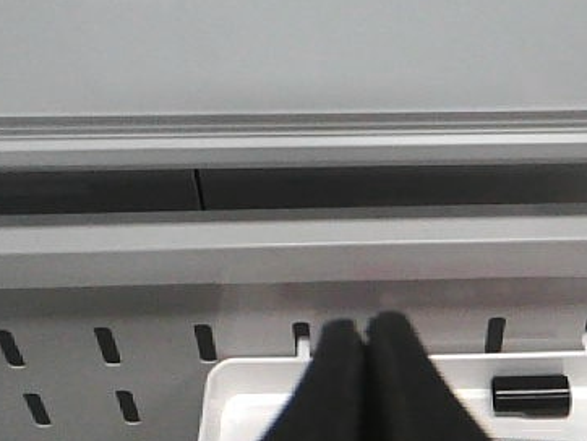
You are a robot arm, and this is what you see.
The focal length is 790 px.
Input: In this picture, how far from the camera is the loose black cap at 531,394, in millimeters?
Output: 323 mm
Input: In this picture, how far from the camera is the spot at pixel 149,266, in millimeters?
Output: 298 mm
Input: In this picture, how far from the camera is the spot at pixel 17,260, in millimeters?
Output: 297 mm
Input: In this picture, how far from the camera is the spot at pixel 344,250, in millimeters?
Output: 286 mm
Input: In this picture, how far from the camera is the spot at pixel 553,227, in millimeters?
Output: 277 mm
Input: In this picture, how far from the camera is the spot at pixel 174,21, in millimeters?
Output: 230 mm
